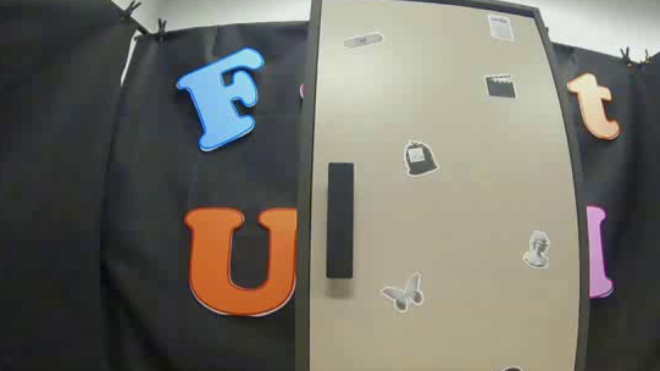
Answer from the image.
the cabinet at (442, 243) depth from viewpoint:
46 centimetres.
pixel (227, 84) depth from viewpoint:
111 centimetres.
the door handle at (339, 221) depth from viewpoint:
45 centimetres.
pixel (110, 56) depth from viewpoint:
101 centimetres.
